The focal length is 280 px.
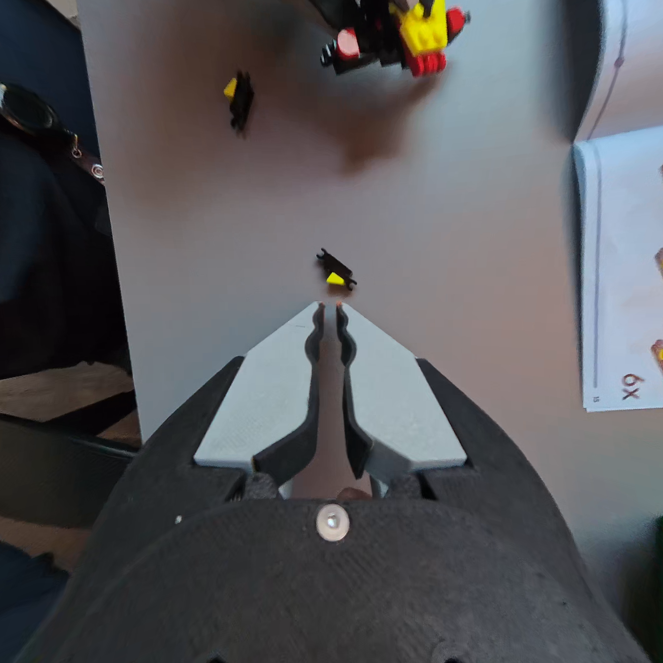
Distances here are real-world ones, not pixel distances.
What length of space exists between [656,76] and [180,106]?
0.23 metres

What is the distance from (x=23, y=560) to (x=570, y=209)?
0.41m

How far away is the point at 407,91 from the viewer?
0.14 metres

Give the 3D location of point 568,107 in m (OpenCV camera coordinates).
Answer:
(0.114, -0.108, 0.134)

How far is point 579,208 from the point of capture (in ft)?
0.45

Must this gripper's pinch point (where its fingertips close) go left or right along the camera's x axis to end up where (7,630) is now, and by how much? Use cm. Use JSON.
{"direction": "left", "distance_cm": 19.7}

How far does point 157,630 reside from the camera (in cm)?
3.8

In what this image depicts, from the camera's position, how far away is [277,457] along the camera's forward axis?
0.217ft

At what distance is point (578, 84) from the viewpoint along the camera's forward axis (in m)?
0.13

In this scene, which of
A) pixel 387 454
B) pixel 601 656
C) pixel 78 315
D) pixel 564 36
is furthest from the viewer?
pixel 78 315

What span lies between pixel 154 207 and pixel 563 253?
230 millimetres

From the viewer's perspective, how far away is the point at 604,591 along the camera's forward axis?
0.498 feet

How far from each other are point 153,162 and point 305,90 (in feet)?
0.33

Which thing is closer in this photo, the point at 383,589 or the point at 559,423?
the point at 383,589

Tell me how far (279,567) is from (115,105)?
0.805 ft

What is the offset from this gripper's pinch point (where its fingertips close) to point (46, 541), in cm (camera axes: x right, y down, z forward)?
(-58.0, 44.2, 41.3)

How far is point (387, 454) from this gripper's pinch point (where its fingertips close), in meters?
0.10

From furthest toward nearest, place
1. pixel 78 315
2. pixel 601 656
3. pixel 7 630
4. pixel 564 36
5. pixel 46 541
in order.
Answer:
1. pixel 46 541
2. pixel 78 315
3. pixel 7 630
4. pixel 564 36
5. pixel 601 656

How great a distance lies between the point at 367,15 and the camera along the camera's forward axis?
10.9cm

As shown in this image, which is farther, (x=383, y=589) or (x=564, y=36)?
(x=564, y=36)

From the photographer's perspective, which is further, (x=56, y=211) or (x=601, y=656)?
(x=56, y=211)

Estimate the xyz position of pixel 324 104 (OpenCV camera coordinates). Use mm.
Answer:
(-4, -123, 150)

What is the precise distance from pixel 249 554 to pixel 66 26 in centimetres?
39.7

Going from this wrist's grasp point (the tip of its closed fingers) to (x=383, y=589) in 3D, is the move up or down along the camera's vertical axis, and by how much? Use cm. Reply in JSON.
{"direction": "down", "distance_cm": 5.3}

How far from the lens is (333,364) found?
0.536 feet

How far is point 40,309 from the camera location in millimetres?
229

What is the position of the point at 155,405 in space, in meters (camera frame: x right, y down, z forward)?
(-0.116, 0.049, 0.183)
